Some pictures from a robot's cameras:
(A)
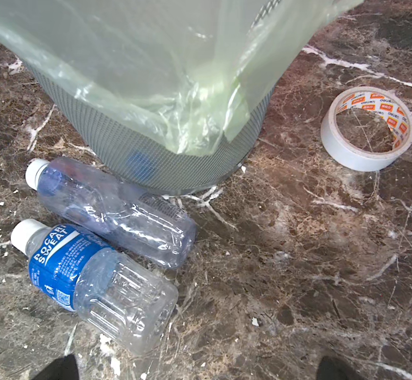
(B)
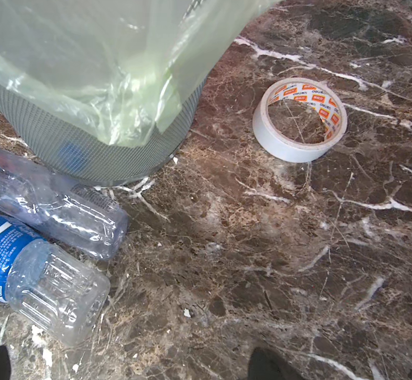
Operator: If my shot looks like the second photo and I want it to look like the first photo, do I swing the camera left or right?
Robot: left
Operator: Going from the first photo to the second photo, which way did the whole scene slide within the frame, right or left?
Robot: left
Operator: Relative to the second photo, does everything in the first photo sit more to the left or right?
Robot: right
